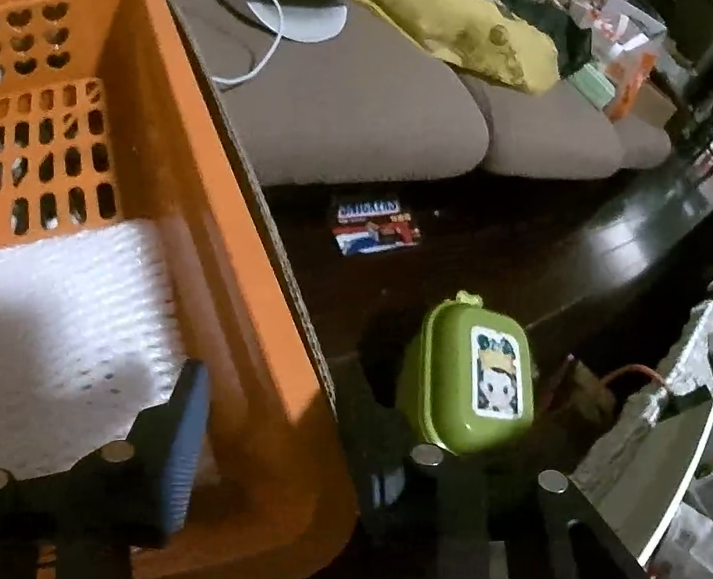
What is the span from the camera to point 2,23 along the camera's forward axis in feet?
0.54

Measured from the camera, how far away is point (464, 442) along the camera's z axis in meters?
0.56

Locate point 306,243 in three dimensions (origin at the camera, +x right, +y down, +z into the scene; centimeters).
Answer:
(-9.7, -8.8, 81.7)

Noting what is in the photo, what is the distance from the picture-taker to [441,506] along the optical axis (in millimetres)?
66

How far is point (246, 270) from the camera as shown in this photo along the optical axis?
11.9 centimetres

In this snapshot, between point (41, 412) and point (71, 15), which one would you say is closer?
point (41, 412)

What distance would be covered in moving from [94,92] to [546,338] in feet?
3.42

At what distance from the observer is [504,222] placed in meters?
1.13

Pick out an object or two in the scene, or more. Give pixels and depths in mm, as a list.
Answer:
- orange basket (254,245): 124 mm
- green lidded box (473,381): 597 mm

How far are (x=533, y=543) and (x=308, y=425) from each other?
0.06 meters

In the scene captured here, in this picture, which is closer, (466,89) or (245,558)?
(245,558)

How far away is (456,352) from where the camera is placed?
61.3cm

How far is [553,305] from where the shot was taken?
3.498ft

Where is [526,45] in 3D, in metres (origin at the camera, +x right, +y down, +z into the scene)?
(0.312, -0.401, 0.608)

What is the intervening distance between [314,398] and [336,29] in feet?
1.80

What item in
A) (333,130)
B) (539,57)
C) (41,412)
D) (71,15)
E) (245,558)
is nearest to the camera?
(245,558)

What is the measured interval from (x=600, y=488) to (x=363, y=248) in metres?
0.63

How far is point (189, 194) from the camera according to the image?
0.14 metres
